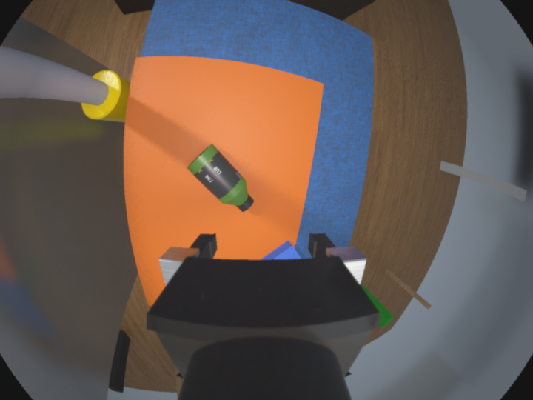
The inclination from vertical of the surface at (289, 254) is 89°.
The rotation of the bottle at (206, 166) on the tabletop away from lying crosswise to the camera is 51°.
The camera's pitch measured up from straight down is 26°.
